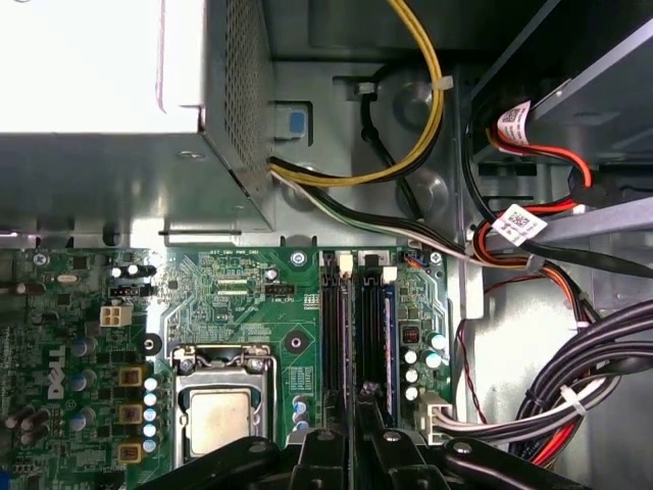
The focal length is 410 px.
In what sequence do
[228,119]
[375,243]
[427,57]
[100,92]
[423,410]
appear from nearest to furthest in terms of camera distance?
[100,92] → [228,119] → [427,57] → [423,410] → [375,243]

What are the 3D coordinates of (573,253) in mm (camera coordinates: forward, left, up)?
(152, -94, -1)

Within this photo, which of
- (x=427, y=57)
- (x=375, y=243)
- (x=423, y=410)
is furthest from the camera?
(x=375, y=243)

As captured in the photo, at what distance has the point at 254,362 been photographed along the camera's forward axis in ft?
0.68

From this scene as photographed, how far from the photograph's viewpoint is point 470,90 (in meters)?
0.23

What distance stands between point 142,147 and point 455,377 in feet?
0.65

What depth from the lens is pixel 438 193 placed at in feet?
0.75

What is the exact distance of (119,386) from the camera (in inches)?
7.83

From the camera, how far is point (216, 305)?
0.688ft

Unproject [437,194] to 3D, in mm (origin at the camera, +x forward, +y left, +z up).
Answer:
(230, -64, 32)

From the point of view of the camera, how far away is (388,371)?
192mm

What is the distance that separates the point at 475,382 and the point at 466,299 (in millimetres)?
48

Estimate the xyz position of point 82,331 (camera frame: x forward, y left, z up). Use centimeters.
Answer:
(20.6, 12.5, -4.1)

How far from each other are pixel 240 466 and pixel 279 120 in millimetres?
185

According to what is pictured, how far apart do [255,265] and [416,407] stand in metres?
0.11

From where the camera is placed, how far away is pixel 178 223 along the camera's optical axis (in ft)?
0.61

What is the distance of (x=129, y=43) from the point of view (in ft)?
0.24

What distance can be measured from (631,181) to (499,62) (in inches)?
4.37

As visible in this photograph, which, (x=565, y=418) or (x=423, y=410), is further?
(x=423, y=410)

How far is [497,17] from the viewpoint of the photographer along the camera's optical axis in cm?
19.1

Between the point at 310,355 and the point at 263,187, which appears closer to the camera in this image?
the point at 263,187

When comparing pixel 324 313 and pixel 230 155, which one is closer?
pixel 230 155

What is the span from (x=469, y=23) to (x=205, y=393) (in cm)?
22.4
